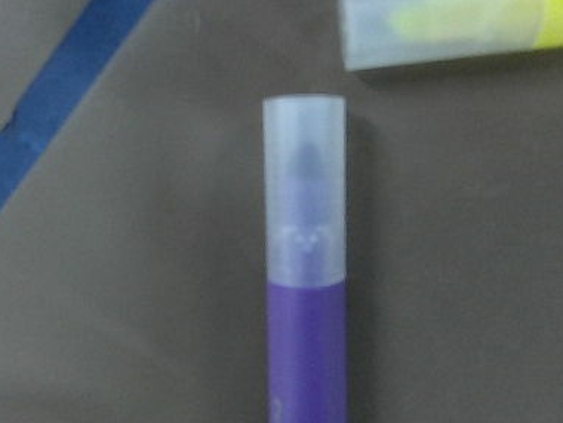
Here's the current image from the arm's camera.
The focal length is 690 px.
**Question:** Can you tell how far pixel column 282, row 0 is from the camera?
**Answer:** 5.5 inches

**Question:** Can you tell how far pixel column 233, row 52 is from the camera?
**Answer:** 5.5 inches

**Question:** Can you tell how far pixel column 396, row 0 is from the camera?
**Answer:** 5.2 inches

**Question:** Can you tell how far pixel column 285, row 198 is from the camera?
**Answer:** 5.3 inches

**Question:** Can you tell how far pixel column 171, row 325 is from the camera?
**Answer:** 5.7 inches

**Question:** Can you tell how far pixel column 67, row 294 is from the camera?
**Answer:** 5.7 inches

